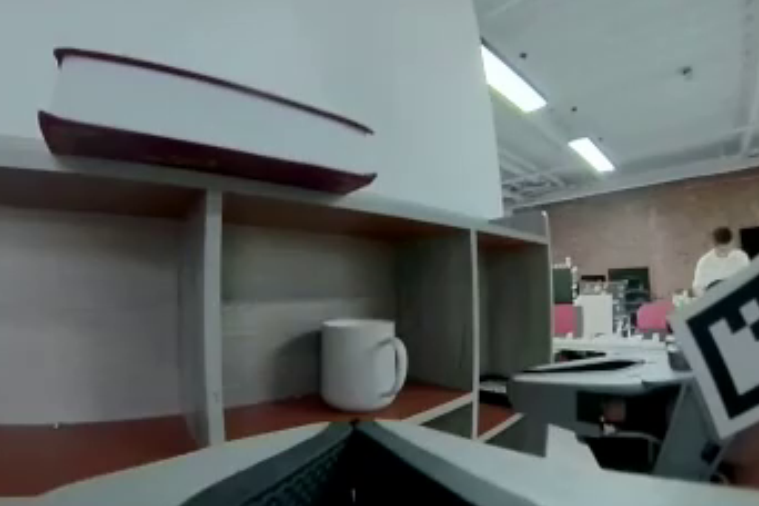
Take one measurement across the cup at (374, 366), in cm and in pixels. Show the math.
Physical span ≈ 9.2 cm
Opposite edges: (320, 366), (407, 366)
Span in pixels = 407 - 320 = 87 px
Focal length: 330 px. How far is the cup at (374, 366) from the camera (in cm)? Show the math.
Distance = focal length × physical span / span in pixels = 330 × 9.2 / 87 = 34.9 cm
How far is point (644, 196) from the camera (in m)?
3.711
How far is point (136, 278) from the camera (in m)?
0.291
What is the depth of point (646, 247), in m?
3.678
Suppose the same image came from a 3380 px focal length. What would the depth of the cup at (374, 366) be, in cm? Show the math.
Distance = focal length × physical span / span in pixels = 3380 × 9.2 / 87 = 357.4 cm
